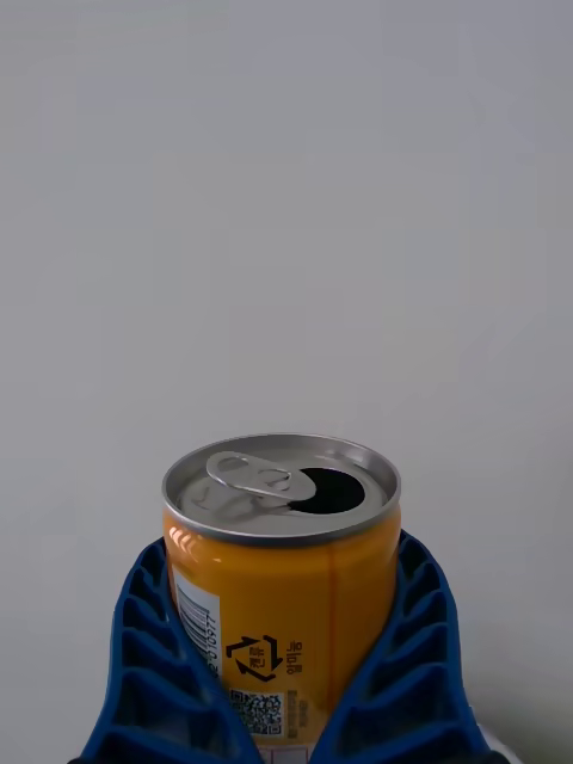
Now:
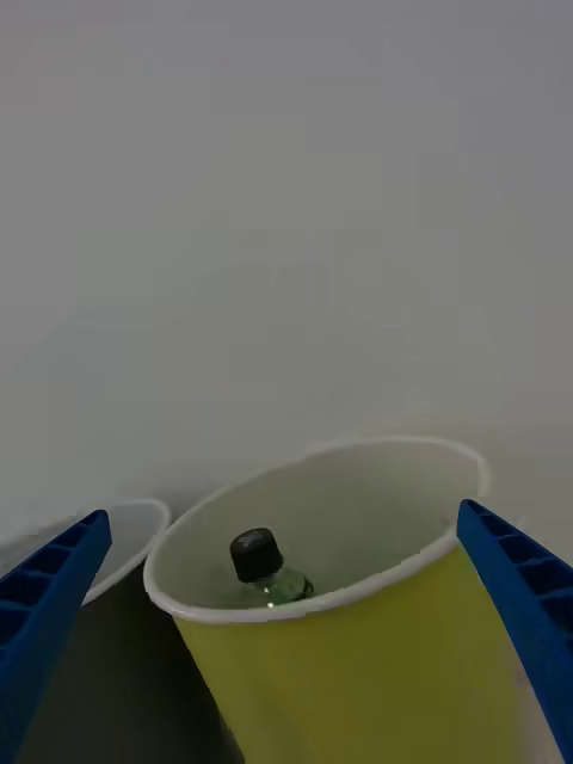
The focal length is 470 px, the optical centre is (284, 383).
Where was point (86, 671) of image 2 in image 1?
out of view
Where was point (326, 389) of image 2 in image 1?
out of view
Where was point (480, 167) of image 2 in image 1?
out of view
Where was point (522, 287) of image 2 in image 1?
out of view
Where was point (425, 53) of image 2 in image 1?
out of view
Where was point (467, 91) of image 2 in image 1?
out of view
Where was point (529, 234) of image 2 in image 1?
out of view
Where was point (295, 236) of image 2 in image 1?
out of view
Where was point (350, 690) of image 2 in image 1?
out of view
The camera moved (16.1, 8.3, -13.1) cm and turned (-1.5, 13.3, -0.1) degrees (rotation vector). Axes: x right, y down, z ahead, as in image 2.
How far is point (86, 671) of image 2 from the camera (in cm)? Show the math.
In image 1: out of view, so can't triangulate
Estimated depth ≈ 25.8 cm
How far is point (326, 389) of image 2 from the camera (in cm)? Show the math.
In image 1: out of view, so can't triangulate
Estimated depth ≈ 35.9 cm
